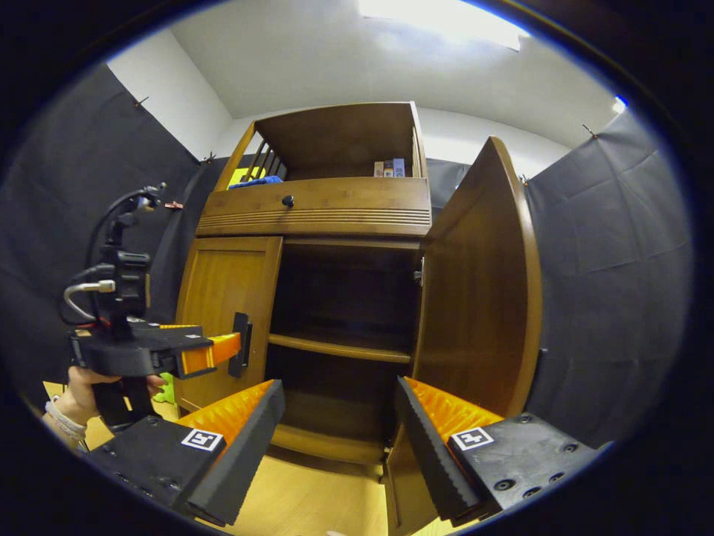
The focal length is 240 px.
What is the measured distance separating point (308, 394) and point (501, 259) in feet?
2.46

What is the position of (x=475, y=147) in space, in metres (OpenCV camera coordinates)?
(0.870, -0.980, 1.342)

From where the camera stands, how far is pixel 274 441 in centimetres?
38.2

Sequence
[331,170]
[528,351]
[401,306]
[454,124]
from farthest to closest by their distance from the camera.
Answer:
[454,124] > [331,170] > [401,306] > [528,351]

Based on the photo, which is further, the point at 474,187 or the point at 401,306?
the point at 401,306

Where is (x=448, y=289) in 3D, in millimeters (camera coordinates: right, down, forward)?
(106, 28, 258)

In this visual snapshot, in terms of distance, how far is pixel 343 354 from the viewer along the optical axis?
0.38 meters

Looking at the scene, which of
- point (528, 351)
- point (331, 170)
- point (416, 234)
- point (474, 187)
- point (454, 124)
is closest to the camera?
point (528, 351)

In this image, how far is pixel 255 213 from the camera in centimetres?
49.2

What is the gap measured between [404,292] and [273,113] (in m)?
2.15

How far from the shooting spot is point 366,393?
662mm

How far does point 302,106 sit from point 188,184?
1.35 metres

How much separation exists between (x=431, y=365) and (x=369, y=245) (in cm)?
26.3

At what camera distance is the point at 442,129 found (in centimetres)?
143.0

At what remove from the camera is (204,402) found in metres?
0.40

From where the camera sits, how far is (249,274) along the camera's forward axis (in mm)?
456

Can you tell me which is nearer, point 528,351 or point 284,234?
point 528,351

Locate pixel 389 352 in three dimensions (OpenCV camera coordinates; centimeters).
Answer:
(5.9, 16.7, 38.9)

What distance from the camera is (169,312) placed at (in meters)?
0.89

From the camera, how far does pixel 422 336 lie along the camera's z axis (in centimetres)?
34.1

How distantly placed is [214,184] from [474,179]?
4.125 ft

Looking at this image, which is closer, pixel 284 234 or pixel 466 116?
pixel 284 234

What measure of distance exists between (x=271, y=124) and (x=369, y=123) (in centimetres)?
36.6
